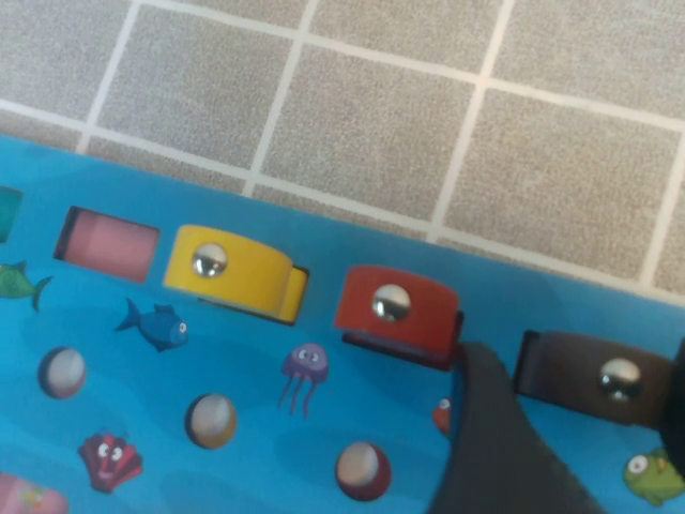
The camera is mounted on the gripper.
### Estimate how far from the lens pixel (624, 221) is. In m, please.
0.148

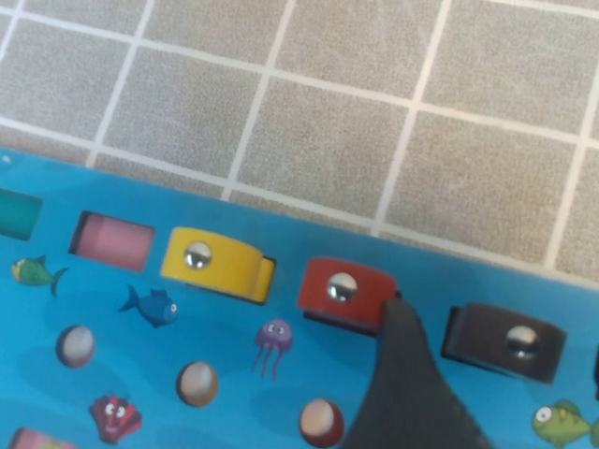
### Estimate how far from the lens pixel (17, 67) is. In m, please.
0.199

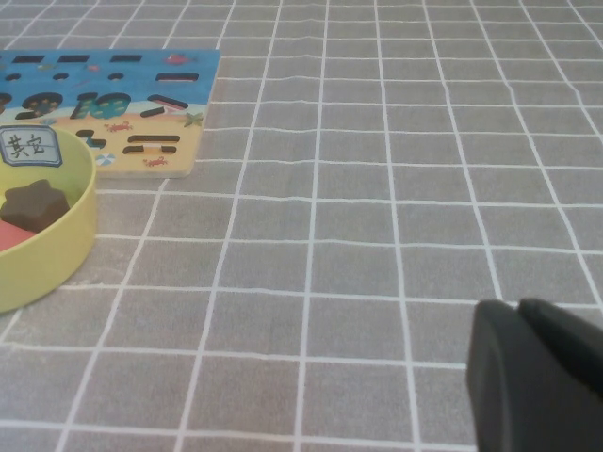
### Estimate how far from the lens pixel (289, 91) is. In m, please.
0.461

